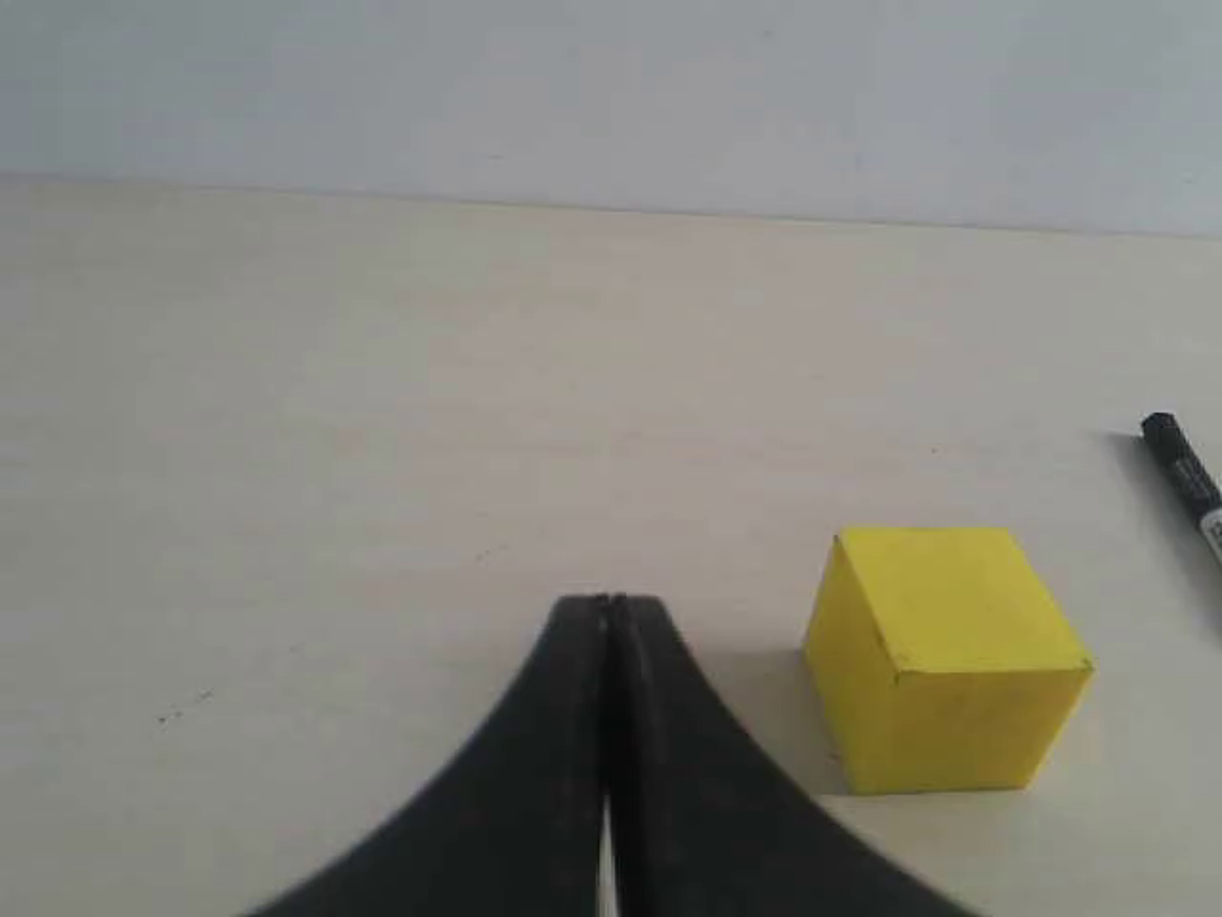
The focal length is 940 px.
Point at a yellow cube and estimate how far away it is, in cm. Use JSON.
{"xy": [944, 658], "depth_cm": 26.9}
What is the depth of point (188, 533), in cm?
37.5
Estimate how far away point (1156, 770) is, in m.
0.315
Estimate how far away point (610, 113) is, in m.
0.631
